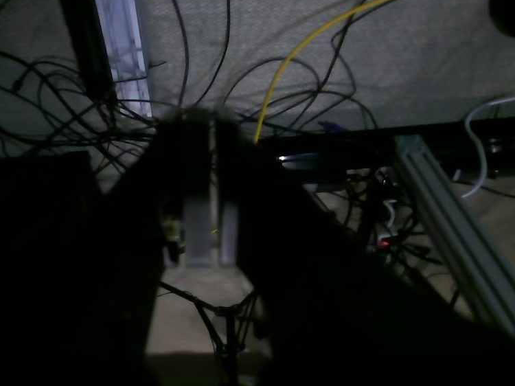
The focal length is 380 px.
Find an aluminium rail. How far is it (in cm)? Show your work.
Position in the image: (118, 7)
Endpoints: (101, 28), (142, 19)
Span in the image = sqrt((142 - 101)^2 + (28 - 19)^2) = 42 px
Actual span ≈ 6.4 cm
Distance = focal length * actual span / span in the image = 380 * 6.4 / 42 = 57.9 cm
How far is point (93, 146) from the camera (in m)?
0.761
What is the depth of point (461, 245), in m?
0.549
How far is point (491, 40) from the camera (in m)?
0.629
